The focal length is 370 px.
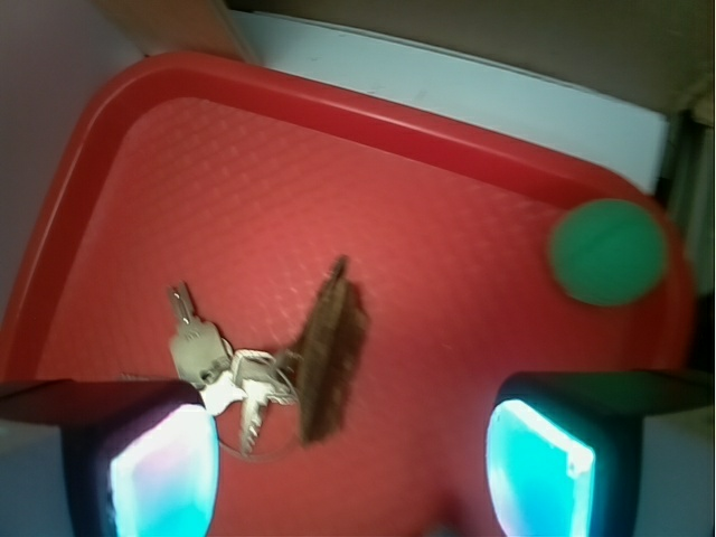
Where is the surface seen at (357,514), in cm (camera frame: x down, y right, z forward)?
(11.0, 0.8, 16.4)

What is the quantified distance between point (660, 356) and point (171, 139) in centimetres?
25.7

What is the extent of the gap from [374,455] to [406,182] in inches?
5.07

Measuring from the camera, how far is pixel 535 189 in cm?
16.7

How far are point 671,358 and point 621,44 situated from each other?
13.7 cm

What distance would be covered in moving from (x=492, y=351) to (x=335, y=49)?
0.176 m

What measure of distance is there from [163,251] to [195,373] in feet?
0.215

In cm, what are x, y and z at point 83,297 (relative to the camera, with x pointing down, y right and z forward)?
(1.3, -14.0, 19.5)

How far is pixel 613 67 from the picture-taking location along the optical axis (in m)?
0.160

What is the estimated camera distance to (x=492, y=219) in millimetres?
171

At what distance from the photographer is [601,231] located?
0.133m

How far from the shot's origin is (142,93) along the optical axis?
0.640 feet

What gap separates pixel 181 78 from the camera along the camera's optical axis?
191mm

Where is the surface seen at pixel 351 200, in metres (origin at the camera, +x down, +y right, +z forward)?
(-0.036, 0.006, 0.181)

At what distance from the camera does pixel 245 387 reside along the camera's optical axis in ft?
0.567

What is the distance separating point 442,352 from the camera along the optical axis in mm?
167

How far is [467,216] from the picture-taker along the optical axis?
0.567 ft

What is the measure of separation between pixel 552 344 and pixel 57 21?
0.290 meters
